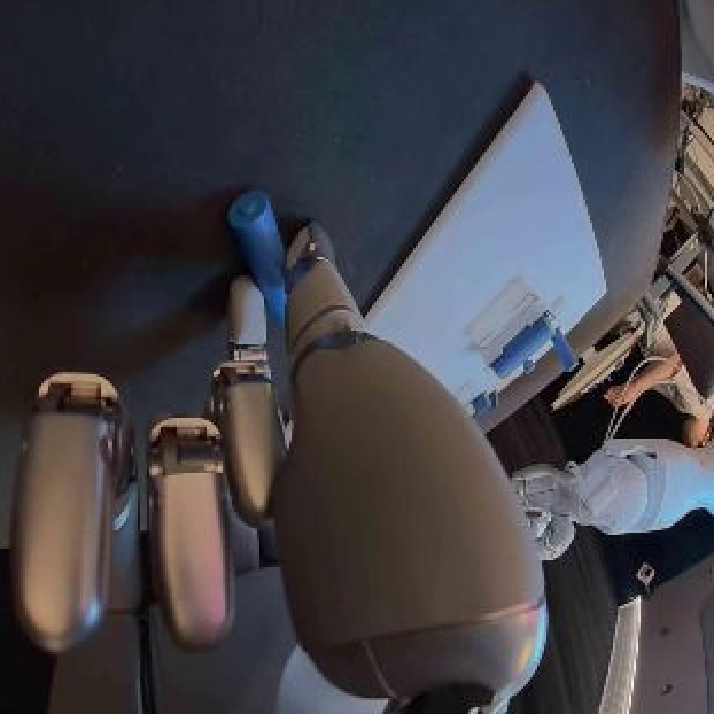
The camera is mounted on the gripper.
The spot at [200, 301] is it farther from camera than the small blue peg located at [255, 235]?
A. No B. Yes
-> B
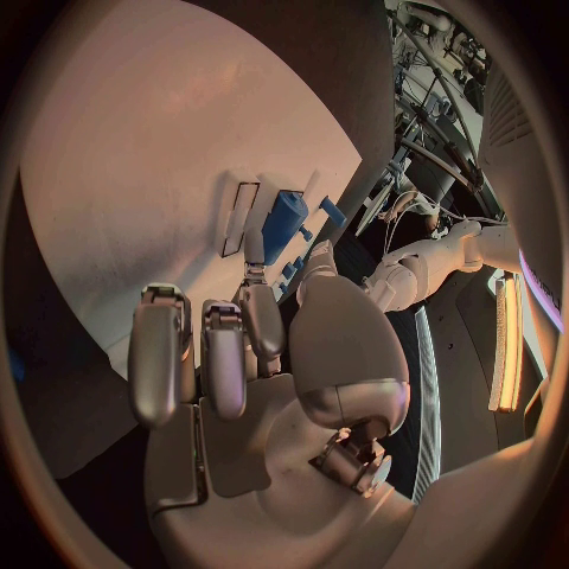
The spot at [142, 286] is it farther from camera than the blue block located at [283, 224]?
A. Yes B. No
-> B
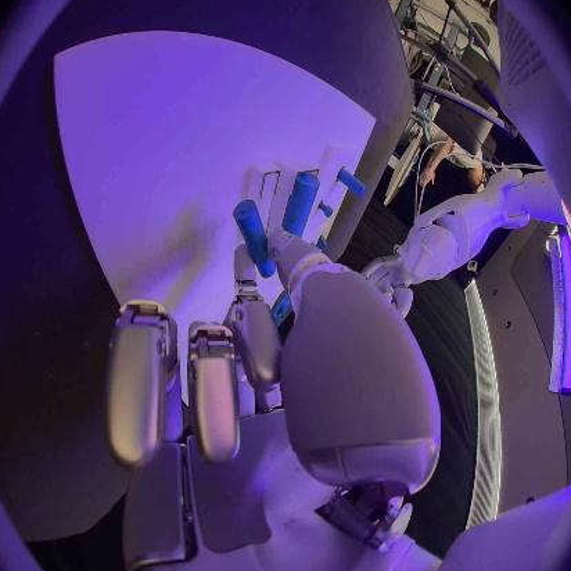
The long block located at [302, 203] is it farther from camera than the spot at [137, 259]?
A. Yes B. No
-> A
